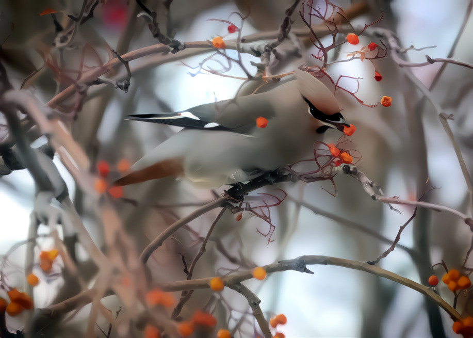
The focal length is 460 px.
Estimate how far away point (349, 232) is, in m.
0.32
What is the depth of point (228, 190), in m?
0.32
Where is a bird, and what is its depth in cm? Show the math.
Position in the image: (240, 134)
Edge pixels: (114, 182), (337, 103)
Size in pixels = sqrt((337 - 114)^2 + (182 - 103)^2) = 237 px
Physical size ≈ 16.5 cm
Depth = focal length * physical size / size in pixels = 460 * 16.5 / 237 = 32.0 cm
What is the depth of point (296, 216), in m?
0.32
